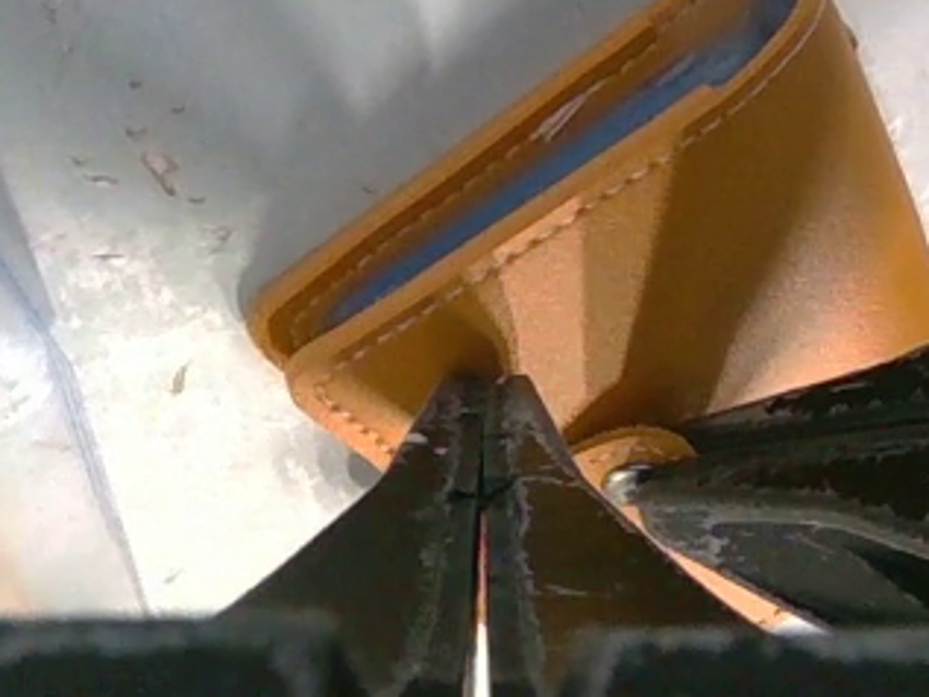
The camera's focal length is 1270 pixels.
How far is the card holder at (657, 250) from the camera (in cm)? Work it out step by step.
Physical size: about 7.7 cm
Edge pixels: (276, 359), (883, 126)
Size in pixels = sqrt((883 - 276)^2 + (359 - 126)^2) = 650 px
Depth = focal length * physical size / size in pixels = 1270 * 7.7 / 650 = 15.0 cm
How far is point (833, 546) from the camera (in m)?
0.138
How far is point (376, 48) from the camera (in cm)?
13.0
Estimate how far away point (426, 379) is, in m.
0.145
